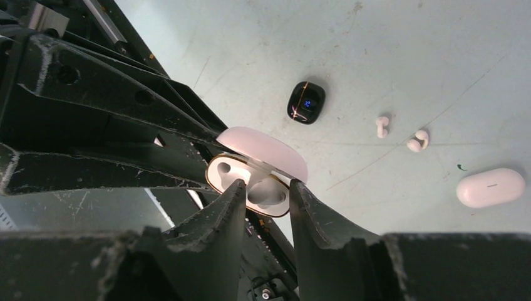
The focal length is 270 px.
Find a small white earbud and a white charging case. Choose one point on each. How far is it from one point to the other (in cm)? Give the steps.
Small white earbud: at (382, 120), depth ≈ 33.7 cm
White charging case: at (493, 187), depth ≈ 30.7 cm
Gap across the image ≈ 14.2 cm
Depth gap = 33.7 - 30.7 = 3.0 cm
Total distance = √(gap across the image² + depth gap²) = √(14.2² + 3.0²) = 14.5 cm
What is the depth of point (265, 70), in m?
0.379
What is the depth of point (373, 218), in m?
0.373
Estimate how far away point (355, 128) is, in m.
0.360
